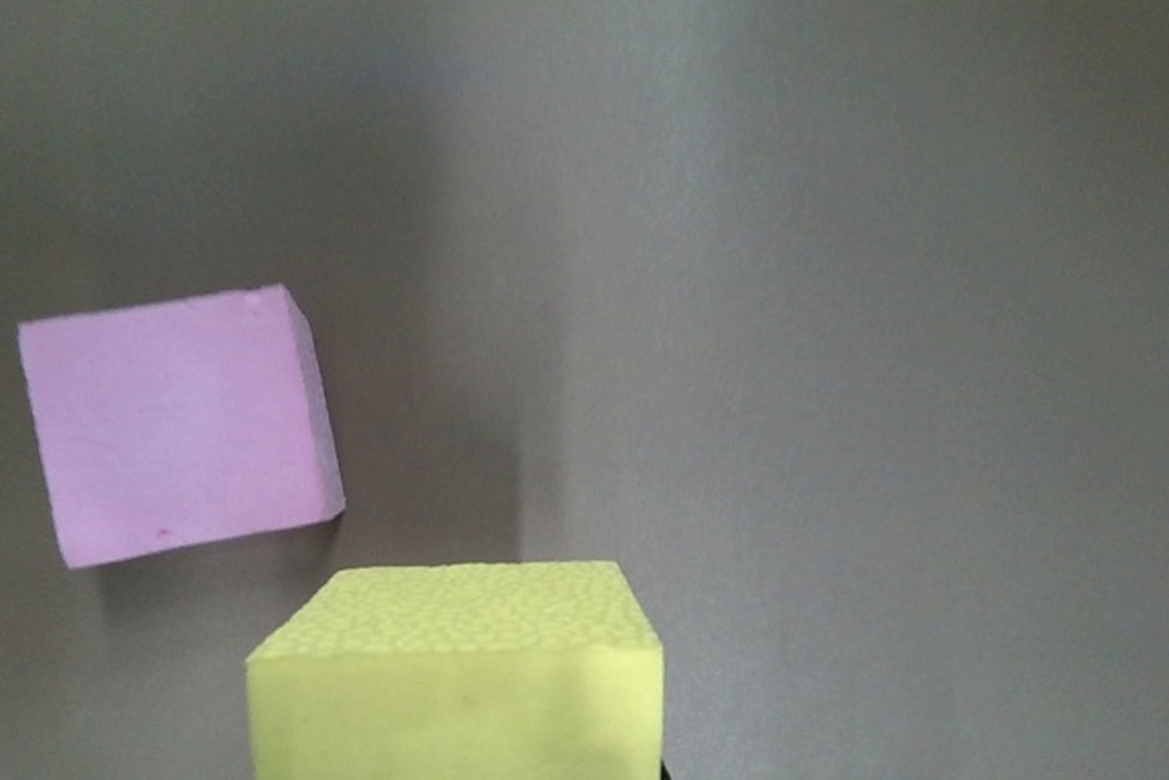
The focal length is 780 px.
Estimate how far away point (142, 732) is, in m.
0.25
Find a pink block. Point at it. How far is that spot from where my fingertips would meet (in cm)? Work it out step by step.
Where the fingertips would meet: pixel (477, 736), depth ≈ 16.4 cm
Pink block: pixel (178, 426), depth ≈ 19.0 cm
Ahead = object depth - fingertip depth = 19.0 - 16.4 = 2.6 cm
Right of the fingertips ≈ -7.5 cm
Down from the fingertips ≈ -6.6 cm
Distance = √(ahead² + right² + down²) = √(2.6² + (-7.5)² + (-6.6)²) = 10.3 cm
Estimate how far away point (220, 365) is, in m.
0.19
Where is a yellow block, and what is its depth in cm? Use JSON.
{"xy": [460, 742], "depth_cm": 11.0}
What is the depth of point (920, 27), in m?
0.26
